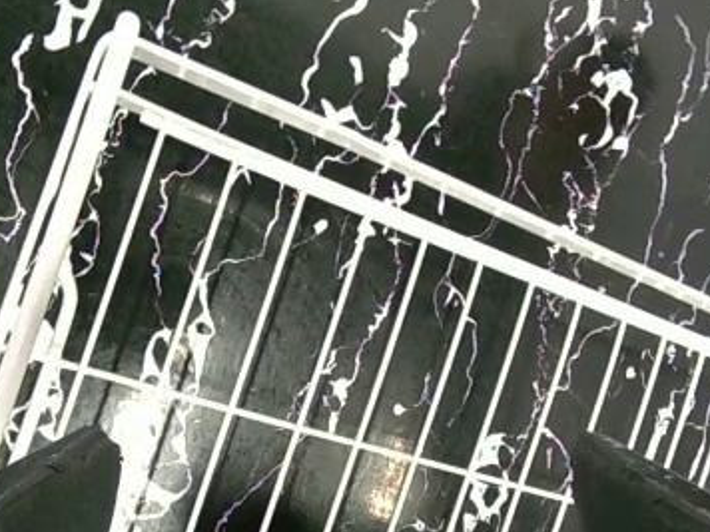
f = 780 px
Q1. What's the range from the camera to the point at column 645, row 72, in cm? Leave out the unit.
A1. 40.1

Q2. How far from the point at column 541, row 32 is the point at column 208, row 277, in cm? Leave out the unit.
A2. 19.5

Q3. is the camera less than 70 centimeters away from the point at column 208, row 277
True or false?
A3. True.

